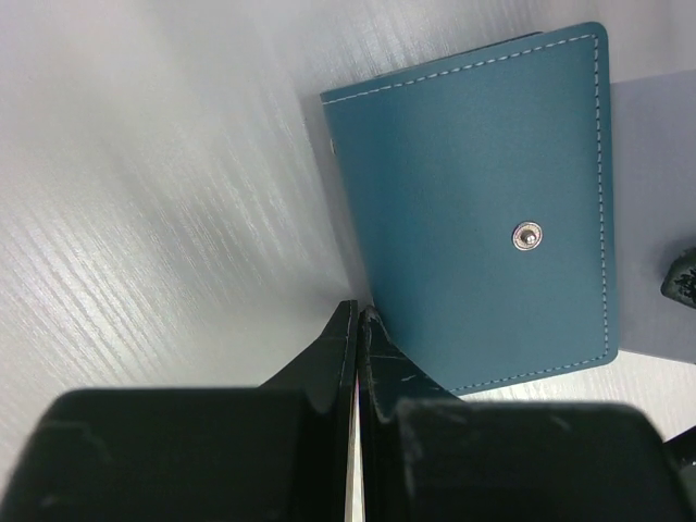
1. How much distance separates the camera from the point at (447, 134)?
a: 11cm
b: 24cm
a
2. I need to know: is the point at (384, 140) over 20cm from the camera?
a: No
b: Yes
a
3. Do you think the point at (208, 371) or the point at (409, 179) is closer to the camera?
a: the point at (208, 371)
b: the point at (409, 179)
b
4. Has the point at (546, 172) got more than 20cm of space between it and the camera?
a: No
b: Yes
a
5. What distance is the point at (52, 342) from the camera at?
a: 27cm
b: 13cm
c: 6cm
b
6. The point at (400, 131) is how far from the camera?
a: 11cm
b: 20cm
a
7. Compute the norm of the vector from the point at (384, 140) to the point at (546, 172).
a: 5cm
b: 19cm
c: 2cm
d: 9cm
a
